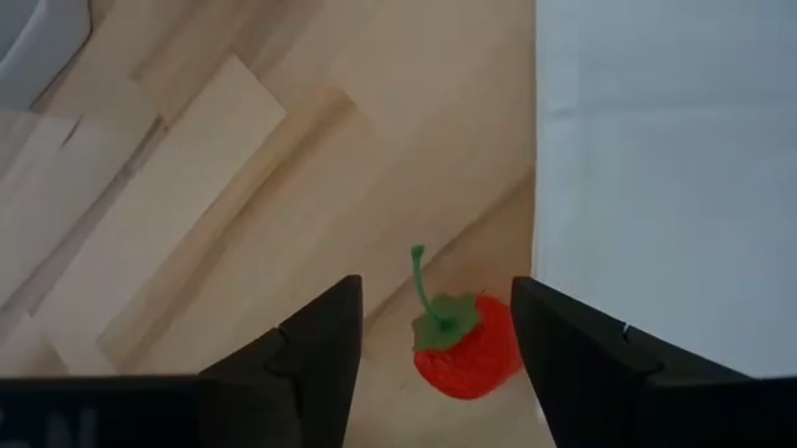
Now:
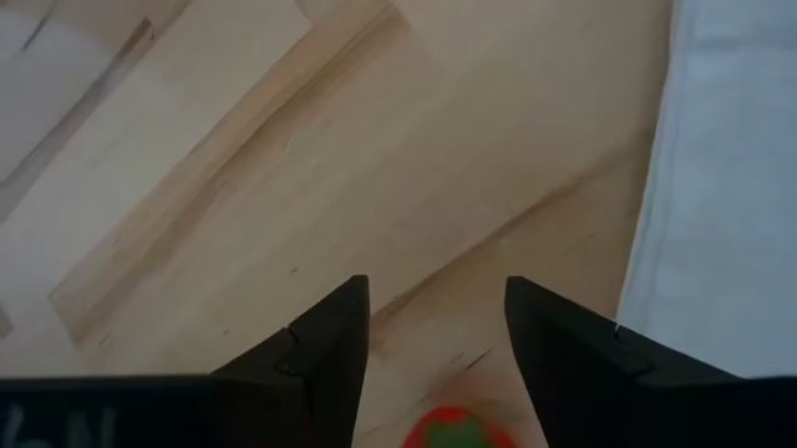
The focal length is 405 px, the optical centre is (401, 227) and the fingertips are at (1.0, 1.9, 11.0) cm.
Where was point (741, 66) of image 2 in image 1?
[583, 128]
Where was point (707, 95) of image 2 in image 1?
[563, 148]
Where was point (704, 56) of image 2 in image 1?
[556, 122]
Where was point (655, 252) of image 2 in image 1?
[546, 265]
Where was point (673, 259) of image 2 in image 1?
[561, 271]
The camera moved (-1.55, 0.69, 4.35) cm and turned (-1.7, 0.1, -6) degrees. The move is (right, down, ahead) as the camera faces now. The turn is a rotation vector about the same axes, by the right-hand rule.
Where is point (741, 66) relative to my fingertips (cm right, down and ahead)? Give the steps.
Same point in image 1: (583, 128)
Lens distortion: small
Without the rotation = (583, 128) rotated by (1.7, -0.1, 6) degrees = (593, 135)
Shift in x = 593 - 741 = -148 px
Pixels from centre = 593 - 401 = 192 px
Depth = (focal length * move right - pixels from centre * move ahead) / shift = (405 * (-1.55) - 192 * 4.35) / (-148) = (-627.75 - 835.2) / (-148) = -1462.95 / (-148) = 9.9 cm
Right of the camera = (x - centre x) * depth / focal length = (741 - 401) * 9.9 / 405 = 8.3 cm
Down from the camera = (y - centre y) * depth / focal length = (66 - 227) * 9.9 / 405 = -3.9 cm
Offset = (right, down, depth) - fingertips = (8.3, -3.9, 9.9) - (1.0, 1.9, 11.0) = (7.3, -5.8, -1.1) cm
Would the fingertips close on that exact spot? no
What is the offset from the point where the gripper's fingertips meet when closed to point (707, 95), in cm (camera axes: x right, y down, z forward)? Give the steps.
Same point in image 1: (563, 148)
Lens distortion: small
Without the rotation = (563, 148) rotated by (1.7, -0.1, 6) degrees = (571, 153)
Shift in x = 571 - 707 = -136 px
Pixels from centre = 571 - 401 = 170 px
Depth = (focal length * move right - pixels from centre * move ahead) / shift = (405 * (-1.55) - 170 * 4.35) / (-136) = (-627.75 - 739.5) / (-136) = -1367.25 / (-136) = 10.1 cm
Right of the camera: about 7.8 cm
Down from the camera: about -3.4 cm
Offset = (right, down, depth) - fingertips = (7.8, -3.4, 10.1) - (1.0, 1.9, 11.0) = (6.8, -5.3, -0.9) cm
Would the fingertips close on that exact spot? no
